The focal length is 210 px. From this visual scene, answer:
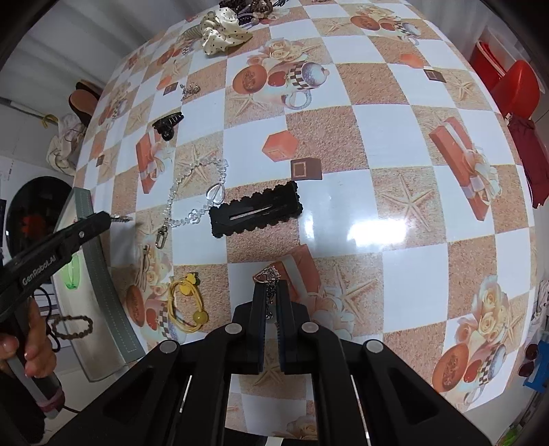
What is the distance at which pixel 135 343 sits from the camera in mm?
200

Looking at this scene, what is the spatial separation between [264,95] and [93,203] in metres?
0.310

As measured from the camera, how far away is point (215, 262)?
0.182m

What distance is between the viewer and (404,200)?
0.141 metres

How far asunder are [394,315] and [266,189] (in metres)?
0.144

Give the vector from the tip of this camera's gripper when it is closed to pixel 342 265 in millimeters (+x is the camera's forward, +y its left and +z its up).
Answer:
(22, -55, 13)

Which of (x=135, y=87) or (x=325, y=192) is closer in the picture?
(x=325, y=192)

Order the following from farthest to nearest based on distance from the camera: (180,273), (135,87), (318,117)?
1. (135,87)
2. (180,273)
3. (318,117)

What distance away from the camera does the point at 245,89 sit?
191 mm

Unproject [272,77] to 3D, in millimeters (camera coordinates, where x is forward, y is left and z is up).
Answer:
(184, -4, 170)

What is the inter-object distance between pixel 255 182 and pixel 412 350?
0.200 meters

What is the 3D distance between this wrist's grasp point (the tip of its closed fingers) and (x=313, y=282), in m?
0.043

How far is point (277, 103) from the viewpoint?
17.9 centimetres

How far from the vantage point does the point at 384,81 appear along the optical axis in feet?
0.487

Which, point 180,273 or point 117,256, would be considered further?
point 117,256

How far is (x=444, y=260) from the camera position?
12.6cm

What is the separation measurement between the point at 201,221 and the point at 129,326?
176 millimetres

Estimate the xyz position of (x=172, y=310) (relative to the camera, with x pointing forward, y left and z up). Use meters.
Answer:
(0.189, 0.097, -0.077)

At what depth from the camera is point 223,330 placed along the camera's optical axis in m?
0.069

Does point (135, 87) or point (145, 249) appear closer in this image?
point (145, 249)

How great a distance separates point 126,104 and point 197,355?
41.9cm

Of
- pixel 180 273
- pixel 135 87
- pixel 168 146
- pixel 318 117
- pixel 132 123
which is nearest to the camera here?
pixel 318 117

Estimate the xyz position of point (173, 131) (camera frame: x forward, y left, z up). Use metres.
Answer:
(0.213, 0.114, 0.122)

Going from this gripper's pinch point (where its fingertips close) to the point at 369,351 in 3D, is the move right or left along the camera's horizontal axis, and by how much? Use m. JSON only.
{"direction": "right", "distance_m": 0.032}

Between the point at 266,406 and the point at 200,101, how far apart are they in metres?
0.340

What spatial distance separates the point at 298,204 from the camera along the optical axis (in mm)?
157

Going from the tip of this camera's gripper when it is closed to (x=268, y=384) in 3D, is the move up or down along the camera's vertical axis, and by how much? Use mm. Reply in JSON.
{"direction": "down", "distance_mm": 100}
